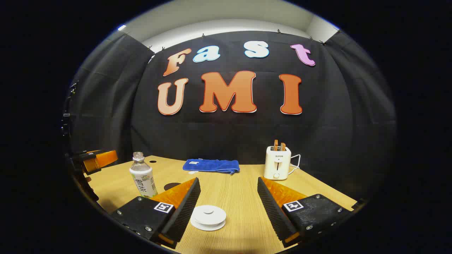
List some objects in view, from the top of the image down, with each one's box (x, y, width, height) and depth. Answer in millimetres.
light blue letter: [244, 41, 25, 17], 653 mm
light blue letter: [193, 46, 27, 16], 712 mm
orange letter: [163, 48, 28, 29], 745 mm
orange letter: [200, 71, 57, 42], 669 mm
orange letter: [279, 74, 23, 41], 619 mm
orange letter: [157, 78, 31, 37], 752 mm
white toaster: [263, 146, 28, 34], 433 mm
clear plastic bottle: [130, 152, 28, 46], 168 mm
blue towel: [183, 159, 57, 16], 570 mm

